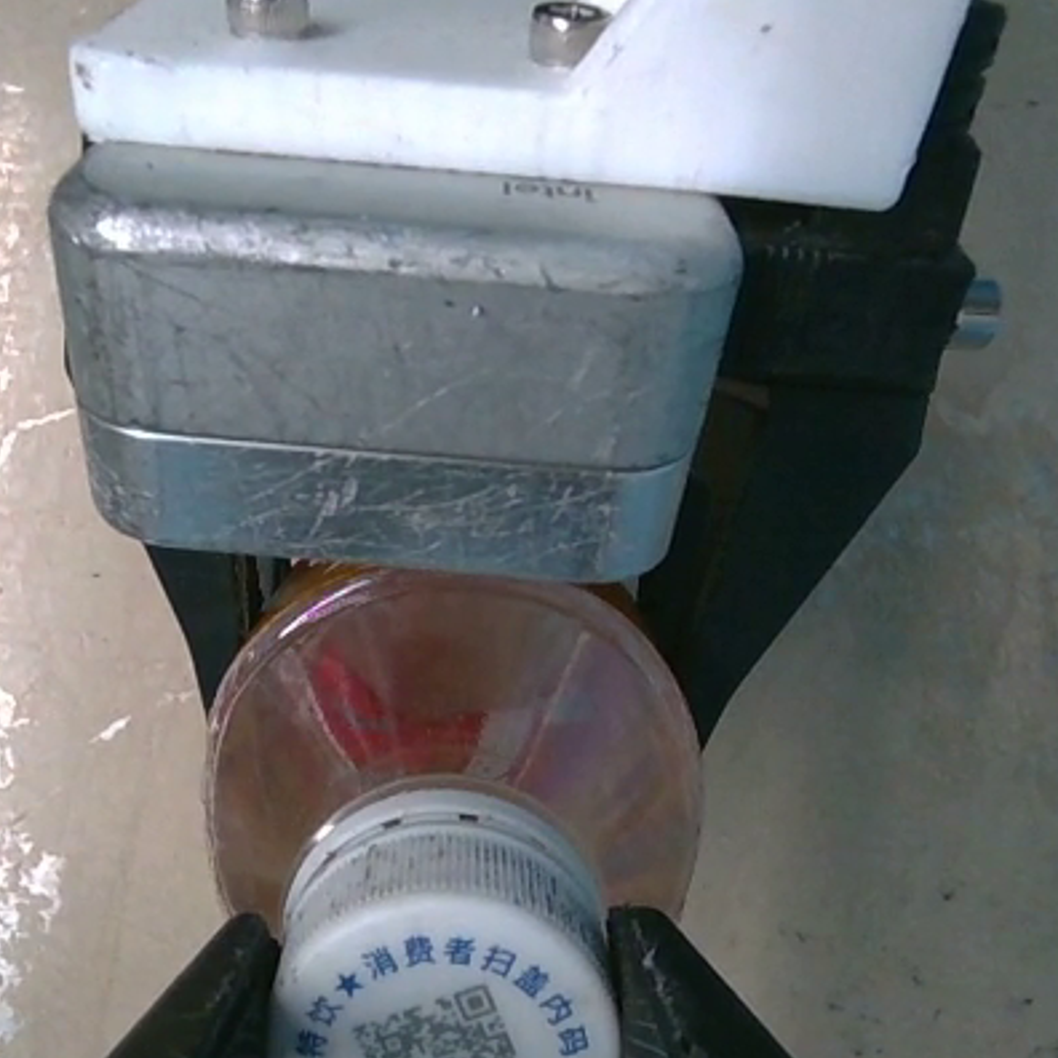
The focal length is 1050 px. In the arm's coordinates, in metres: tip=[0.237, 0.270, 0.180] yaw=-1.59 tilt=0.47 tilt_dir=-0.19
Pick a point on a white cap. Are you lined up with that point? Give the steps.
White cap: at (444, 1027)
Where the gripper would land: (446, 962)
Gap right in the picture ~ -0.002 m
Gap up in the picture ~ -0.001 m
Picture right, in the arm's axes = (cos(yaw), sin(yaw)) = (cos(-1.59), sin(-1.59)) = (-0.019, -1.000)
Picture up, in the arm's axes = (-sin(yaw), cos(yaw)) = (1.000, -0.019)
Move = gap right * picture right + gap up * picture up = -0.002 * (-0.019, -1.000) + (-0.001) * (1.000, -0.019) = (-0.001, 0.002) m
New position = tip + move = (0.237, 0.270) + (-0.001, 0.002) = (0.236, 0.272) m
Length of the move = sqrt((-0.001)**2 + 0.002**2) = 0.002 m
Lined up (within 0.02 m)? 0.002 < 0.02, so yes
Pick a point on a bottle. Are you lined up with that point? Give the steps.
Bottle: at (492, 786)
Where the gripper would land: (446, 962)
Gap right in the picture ~ 0.004 m
Gap up in the picture ~ 0.015 m
Picture right, in the arm's axes = (cos(yaw), sin(yaw)) = (cos(-1.59), sin(-1.59)) = (-0.019, -1.000)
Picture up, in the arm's axes = (-sin(yaw), cos(yaw)) = (1.000, -0.019)
Move = gap right * picture right + gap up * picture up = 0.004 * (-0.019, -1.000) + 0.015 * (1.000, -0.019) = (0.015, -0.004) m
New position = tip + move = (0.237, 0.270) + (0.015, -0.004) = (0.252, 0.266) m
Length of the move = sqrt(0.015**2 + (-0.004)**2) = 0.016 m
Lined up (within 0.02 m)? 0.016 < 0.02, so yes
